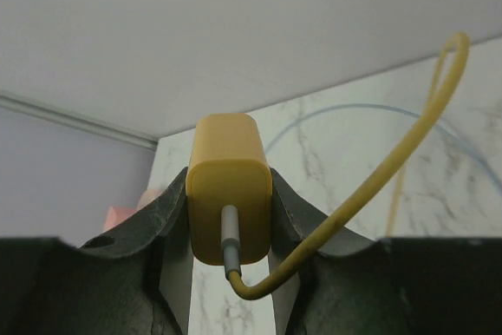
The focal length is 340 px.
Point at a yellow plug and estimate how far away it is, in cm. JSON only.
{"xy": [229, 174], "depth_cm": 11.2}
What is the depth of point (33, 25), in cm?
37.3
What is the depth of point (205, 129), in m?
0.14
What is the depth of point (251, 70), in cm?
38.0
